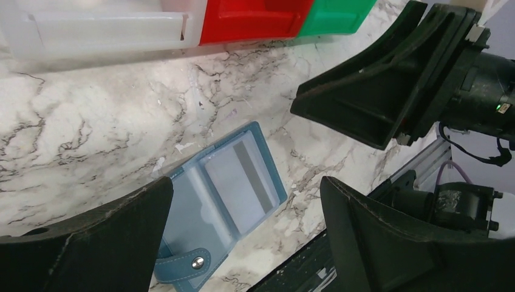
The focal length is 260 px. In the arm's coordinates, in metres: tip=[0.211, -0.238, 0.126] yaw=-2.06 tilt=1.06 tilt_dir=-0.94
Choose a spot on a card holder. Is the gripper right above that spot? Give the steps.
Card holder: at (229, 193)
Spot straight below the gripper: (179, 173)
Offset right in the image ≈ 0.052 m
Offset up in the image ≈ -0.022 m
Image right, in the arm's axes = (cos(yaw), sin(yaw)) = (cos(-2.06), sin(-2.06)) = (-0.470, -0.883)
Image up, in the arm's axes = (-sin(yaw), cos(yaw)) = (0.883, -0.470)
Move = offset right * image right + offset up * image up = 0.052 * (-0.470, -0.883) + (-0.022) * (0.883, -0.470) = (-0.044, -0.036) m
Goal = tip + move = (0.211, -0.238) + (-0.044, -0.036) = (0.167, -0.274) m
Distance to move = sqrt((-0.044)^2 + (-0.036)^2) = 0.057 m
Lined up (within 0.02 m)? 0.057 >= 0.02, so no
